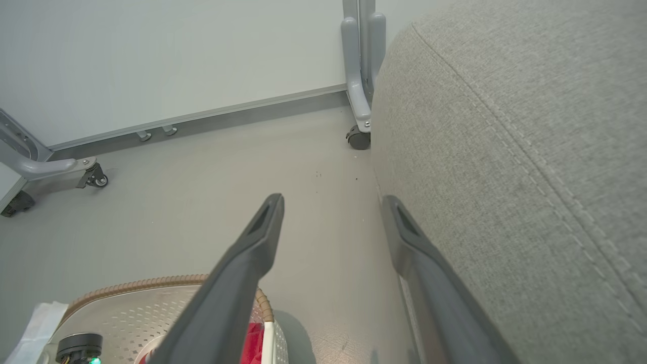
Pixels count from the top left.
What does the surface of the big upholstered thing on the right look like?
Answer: It has a woven, speckled fabric texture with a stitched seam running along it.
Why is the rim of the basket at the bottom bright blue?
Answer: The basket's rim isn't blue; it is a tan or brown color.
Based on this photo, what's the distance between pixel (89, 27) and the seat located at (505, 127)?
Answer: 0.785 m
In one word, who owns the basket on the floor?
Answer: Unknown
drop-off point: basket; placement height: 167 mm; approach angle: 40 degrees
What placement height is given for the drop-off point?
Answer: 167 mm
